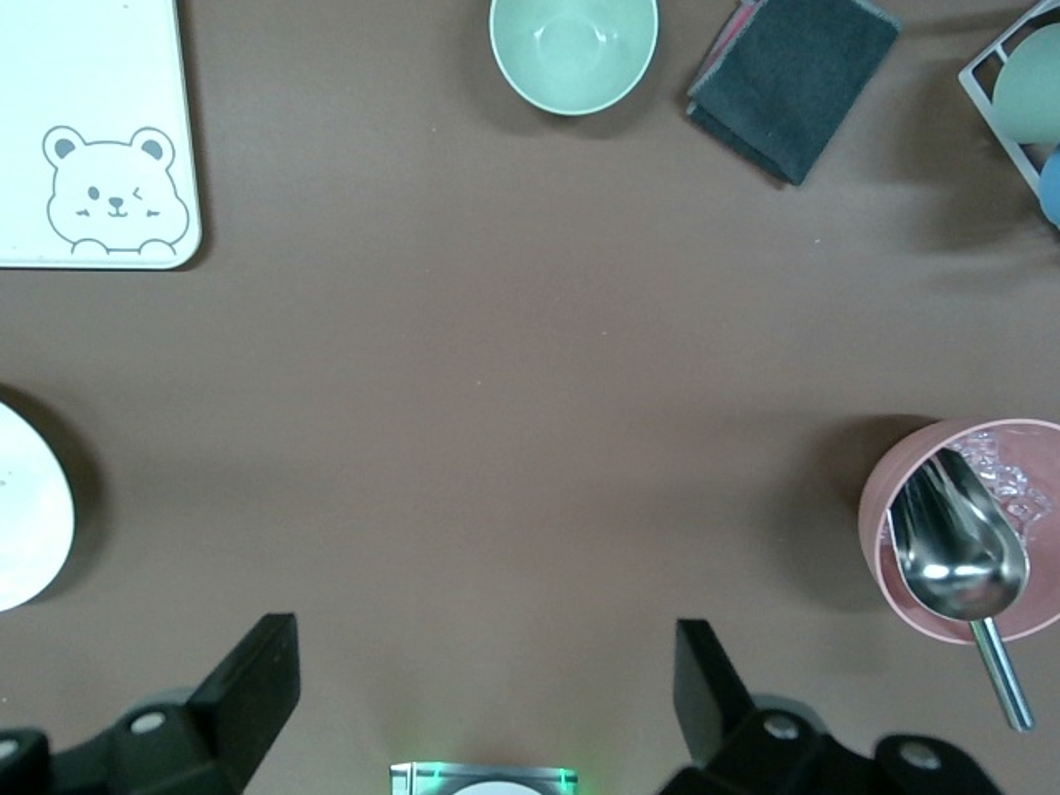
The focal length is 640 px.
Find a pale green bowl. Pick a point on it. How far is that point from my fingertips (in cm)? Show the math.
Where the fingertips would meet: at (492, 633), depth ~ 16.4 cm
Pale green bowl: at (572, 57), depth ~ 49.6 cm
Ahead = object depth - fingertip depth = 49.6 - 16.4 = 33.2 cm
Right of the fingertips ~ 4.0 cm
Down from the fingertips ~ -32.7 cm
Distance = sqrt(ahead**2 + right**2 + down**2) = sqrt(33.2**2 + 4.0**2 + (-32.7)**2) = 46.8 cm
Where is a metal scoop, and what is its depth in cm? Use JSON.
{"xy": [963, 555], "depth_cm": 53.0}
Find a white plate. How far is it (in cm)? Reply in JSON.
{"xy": [35, 489], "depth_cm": 57.0}
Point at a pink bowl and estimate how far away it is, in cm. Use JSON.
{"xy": [1029, 443], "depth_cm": 53.9}
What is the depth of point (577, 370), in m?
0.565
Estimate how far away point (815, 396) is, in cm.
57.1
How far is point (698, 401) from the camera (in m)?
0.572
